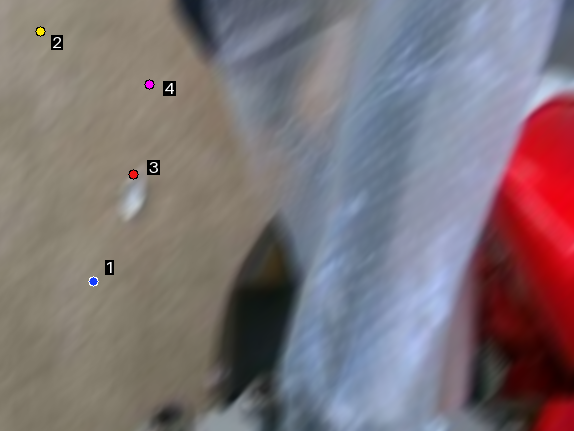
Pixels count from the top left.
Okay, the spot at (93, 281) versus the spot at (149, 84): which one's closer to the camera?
The spot at (93, 281).

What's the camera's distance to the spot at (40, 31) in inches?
21.5 inches.

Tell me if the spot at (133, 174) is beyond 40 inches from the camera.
No.

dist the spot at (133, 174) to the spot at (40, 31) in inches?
7.3 inches.

